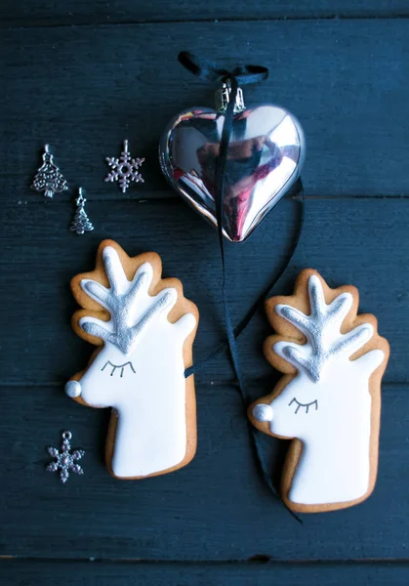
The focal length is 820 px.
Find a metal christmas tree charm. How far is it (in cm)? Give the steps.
Location: (49, 177)
Endpoints: (46, 145), (51, 197)
Apparent span = √((51 - 46)² + (197 - 145)²) = 52 px
Real span ≈ 2.2 cm
Distance from the camera = focal length · real span / apparent span = 820 · 2.2 / 52 = 34.7 cm
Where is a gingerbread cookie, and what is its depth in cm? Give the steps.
Location: (323, 394)
Endpoints: (313, 271), (329, 509)
Apparent span = √((329 - 313)² + (509 - 271)²) = 239 px
Real span ≈ 9.6 cm
Distance from the camera = focal length · real span / apparent span = 820 · 9.6 / 239 = 32.9 cm
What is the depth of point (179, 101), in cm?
34.7
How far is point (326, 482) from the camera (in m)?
0.332
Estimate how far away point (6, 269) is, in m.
0.348
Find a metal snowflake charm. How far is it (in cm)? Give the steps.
Location: (65, 458)
Endpoints: (63, 482), (66, 432)
Apparent span = √((66 - 63)² + (482 - 432)²) = 50 px
Real span ≈ 2.1 cm
Distance from the camera = focal length · real span / apparent span = 820 · 2.1 / 50 = 34.4 cm
